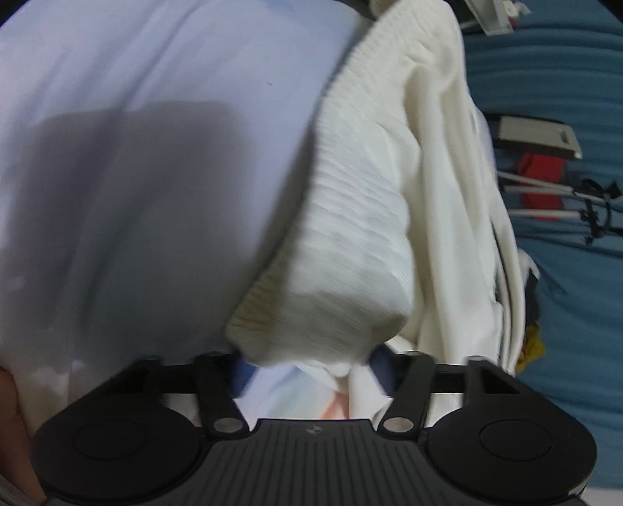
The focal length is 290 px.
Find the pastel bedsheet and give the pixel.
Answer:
(136, 117)

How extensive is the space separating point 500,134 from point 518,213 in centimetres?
37.6

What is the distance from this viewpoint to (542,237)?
3.847ft

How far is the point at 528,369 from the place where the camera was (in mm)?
1365

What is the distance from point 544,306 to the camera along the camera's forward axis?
1243 mm

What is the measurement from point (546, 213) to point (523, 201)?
0.222 metres

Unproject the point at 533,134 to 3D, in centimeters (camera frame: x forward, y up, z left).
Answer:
(79.6, 53.4, -83.8)

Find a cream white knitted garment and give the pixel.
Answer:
[362,218]

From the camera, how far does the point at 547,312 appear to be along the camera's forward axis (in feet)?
4.049

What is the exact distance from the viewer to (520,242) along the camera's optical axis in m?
1.264

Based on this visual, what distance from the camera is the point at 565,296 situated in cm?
114.1

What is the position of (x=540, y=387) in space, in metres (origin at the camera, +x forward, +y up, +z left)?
(1.315, -0.713, -1.403)

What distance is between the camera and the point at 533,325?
1.121m

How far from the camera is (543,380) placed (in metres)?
1.297
